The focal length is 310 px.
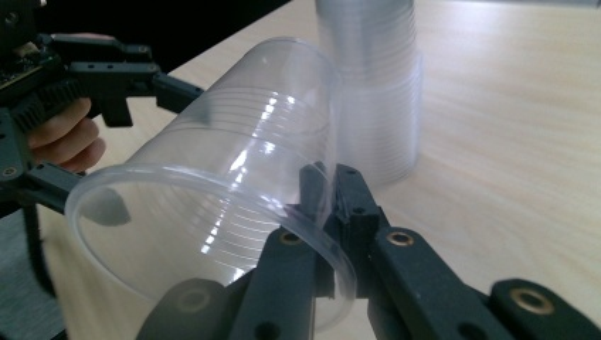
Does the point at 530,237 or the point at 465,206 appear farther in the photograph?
the point at 465,206

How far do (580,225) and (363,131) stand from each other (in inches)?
5.88

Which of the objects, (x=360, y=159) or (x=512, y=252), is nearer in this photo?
(x=512, y=252)

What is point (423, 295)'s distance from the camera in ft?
0.176

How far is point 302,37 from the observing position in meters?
0.486

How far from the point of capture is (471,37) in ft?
1.221

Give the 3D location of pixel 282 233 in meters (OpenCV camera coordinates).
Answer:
(-0.004, 0.015, 0.074)

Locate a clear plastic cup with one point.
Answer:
[228,191]

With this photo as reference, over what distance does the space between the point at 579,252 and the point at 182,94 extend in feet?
0.842

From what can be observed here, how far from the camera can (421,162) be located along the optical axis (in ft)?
0.853

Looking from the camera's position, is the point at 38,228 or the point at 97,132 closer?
the point at 97,132

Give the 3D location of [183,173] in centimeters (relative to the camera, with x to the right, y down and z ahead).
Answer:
(-2.6, 0.1, 6.8)

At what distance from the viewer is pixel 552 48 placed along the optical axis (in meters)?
0.321

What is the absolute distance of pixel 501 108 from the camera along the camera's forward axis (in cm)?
28.1

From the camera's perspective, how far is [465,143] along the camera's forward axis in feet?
0.861

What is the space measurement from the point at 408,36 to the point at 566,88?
8.03 inches

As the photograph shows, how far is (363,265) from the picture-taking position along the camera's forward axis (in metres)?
0.080

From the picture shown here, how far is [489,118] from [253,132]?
265mm
